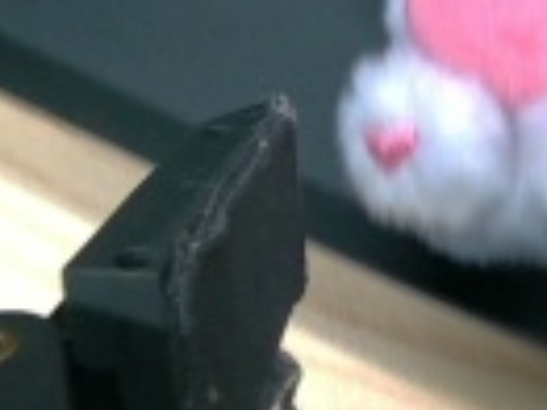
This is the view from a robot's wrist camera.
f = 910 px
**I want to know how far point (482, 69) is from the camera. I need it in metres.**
0.111m

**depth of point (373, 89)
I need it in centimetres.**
11.7cm

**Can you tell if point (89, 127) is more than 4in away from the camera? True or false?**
true

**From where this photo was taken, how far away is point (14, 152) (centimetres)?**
18.3cm

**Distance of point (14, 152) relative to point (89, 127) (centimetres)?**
1.9cm

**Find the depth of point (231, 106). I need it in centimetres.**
17.2cm

